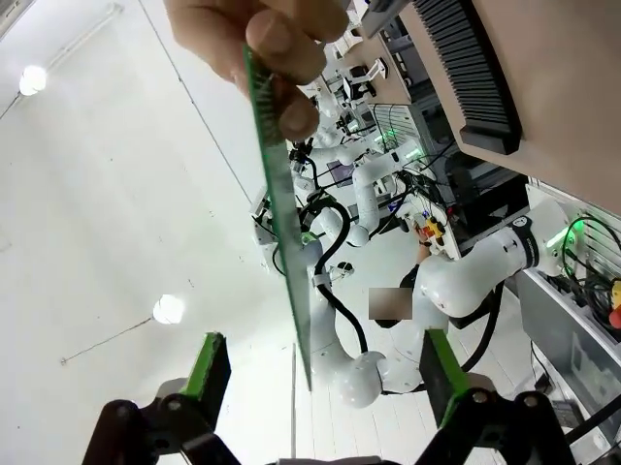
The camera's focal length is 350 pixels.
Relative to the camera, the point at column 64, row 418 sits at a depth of 295.7 cm.
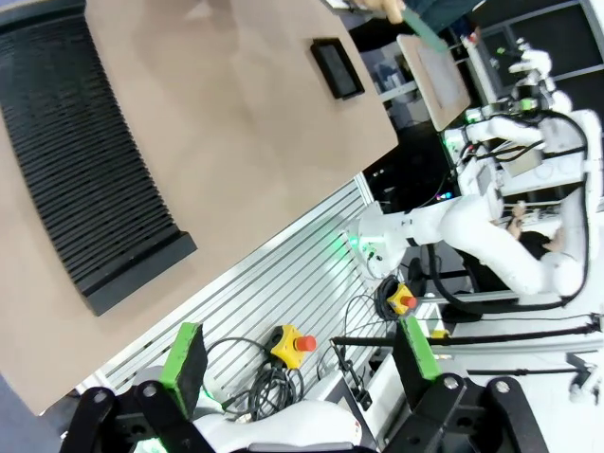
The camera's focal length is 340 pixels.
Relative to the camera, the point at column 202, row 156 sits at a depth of 57.7 cm.
